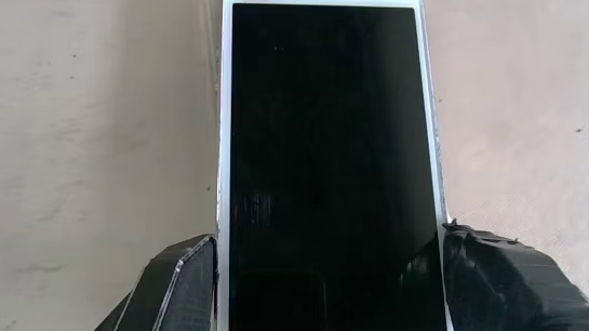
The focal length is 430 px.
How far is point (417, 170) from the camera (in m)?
0.106
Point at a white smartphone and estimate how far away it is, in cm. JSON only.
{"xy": [334, 325], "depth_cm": 9.5}
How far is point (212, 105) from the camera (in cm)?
12.4
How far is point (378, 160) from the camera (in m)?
0.106
